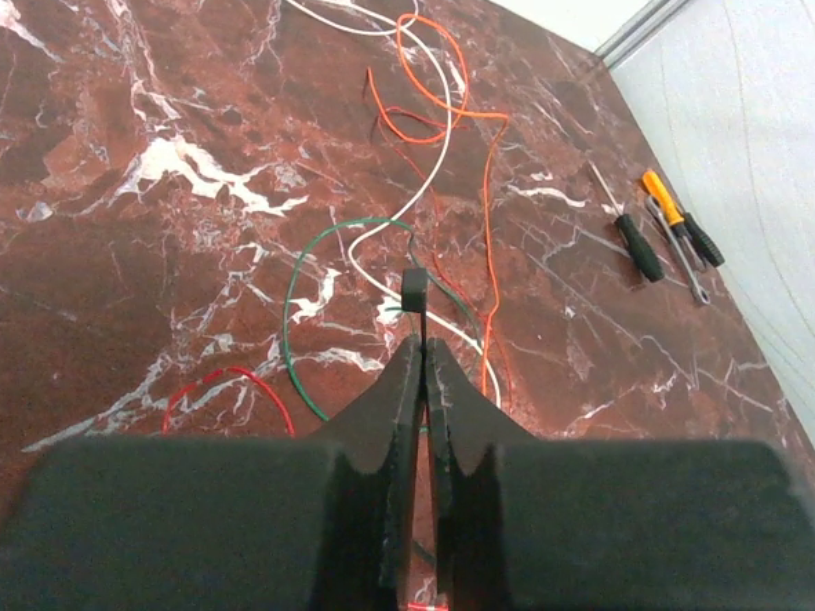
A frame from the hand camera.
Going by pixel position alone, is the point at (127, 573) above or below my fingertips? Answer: below
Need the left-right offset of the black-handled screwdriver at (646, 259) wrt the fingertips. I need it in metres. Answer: right 0.217 m
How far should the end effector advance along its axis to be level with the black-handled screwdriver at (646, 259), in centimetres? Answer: 26.2 cm
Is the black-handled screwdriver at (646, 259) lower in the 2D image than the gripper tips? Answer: no
